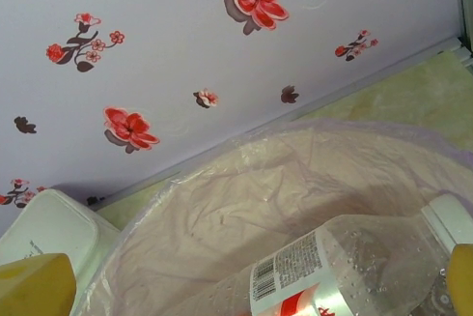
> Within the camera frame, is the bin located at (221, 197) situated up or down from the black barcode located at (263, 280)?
Up
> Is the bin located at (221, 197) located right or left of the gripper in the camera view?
Left
